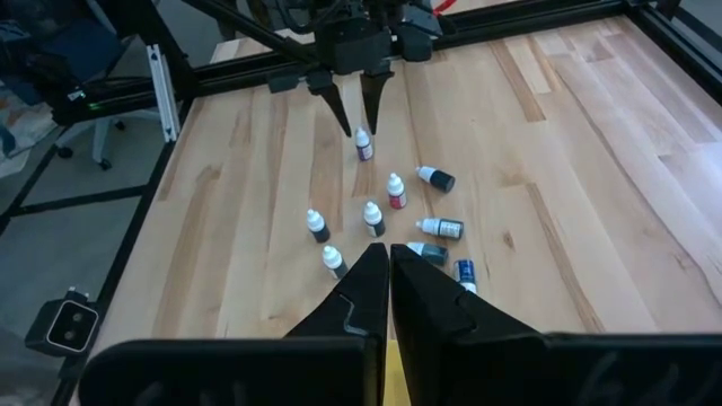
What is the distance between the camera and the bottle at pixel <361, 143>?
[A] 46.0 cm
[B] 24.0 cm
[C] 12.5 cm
[A] 46.0 cm
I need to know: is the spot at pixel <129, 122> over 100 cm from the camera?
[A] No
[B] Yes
[B] Yes
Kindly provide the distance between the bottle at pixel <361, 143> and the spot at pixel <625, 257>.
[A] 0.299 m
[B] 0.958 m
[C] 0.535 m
[A] 0.299 m
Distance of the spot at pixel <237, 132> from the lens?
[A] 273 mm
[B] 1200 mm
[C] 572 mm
[C] 572 mm
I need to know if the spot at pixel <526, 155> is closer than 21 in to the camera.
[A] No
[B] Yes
[B] Yes
